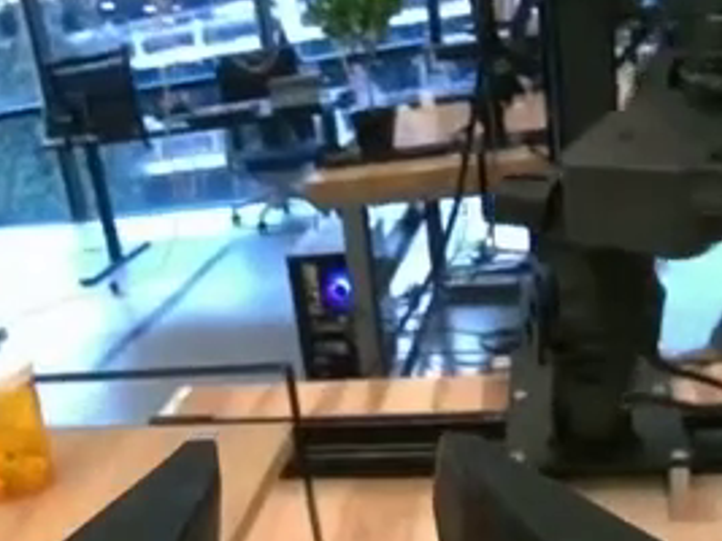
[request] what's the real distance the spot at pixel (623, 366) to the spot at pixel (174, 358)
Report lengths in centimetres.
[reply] About 266.6 cm.
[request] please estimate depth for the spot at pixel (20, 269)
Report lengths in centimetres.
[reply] About 444.9 cm.
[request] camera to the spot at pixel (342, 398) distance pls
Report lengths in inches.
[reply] About 32.9 in.
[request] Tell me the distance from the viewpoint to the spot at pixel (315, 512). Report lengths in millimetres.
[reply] About 598 mm.
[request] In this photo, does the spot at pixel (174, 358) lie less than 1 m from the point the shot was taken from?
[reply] No.
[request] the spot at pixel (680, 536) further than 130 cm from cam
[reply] No.
